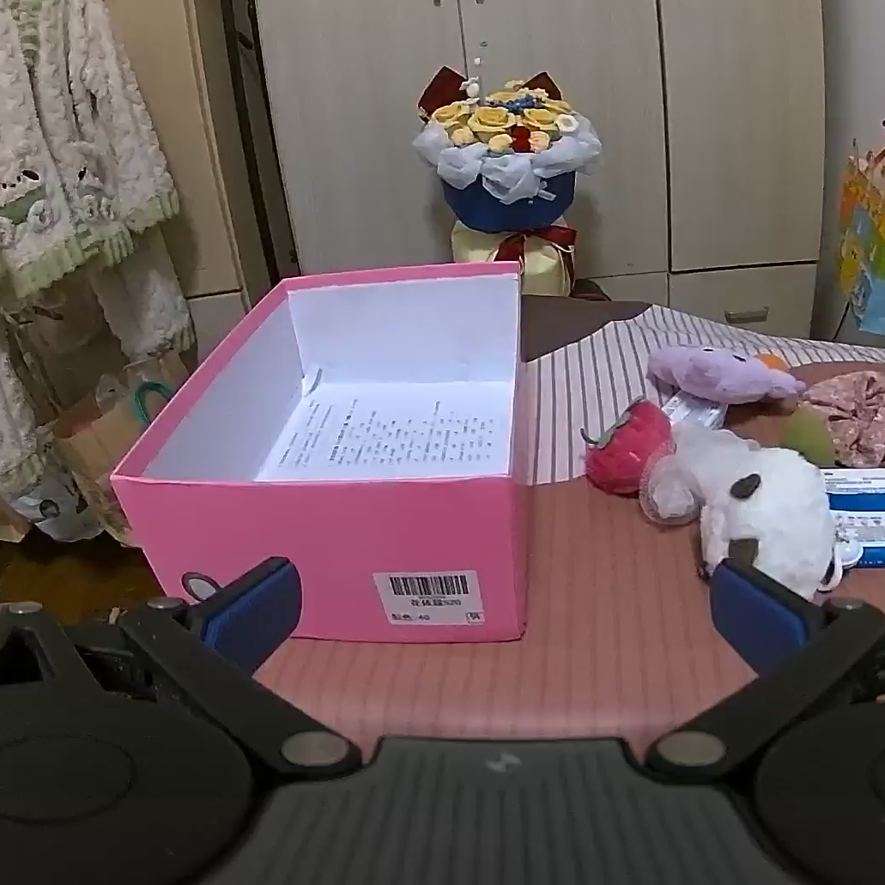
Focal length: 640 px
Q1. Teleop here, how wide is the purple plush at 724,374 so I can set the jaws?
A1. 41 mm

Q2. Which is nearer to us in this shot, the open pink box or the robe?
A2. the open pink box

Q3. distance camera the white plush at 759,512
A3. 304 mm

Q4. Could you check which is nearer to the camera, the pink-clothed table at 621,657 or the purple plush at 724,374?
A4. the pink-clothed table

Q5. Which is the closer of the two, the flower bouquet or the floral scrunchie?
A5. the floral scrunchie

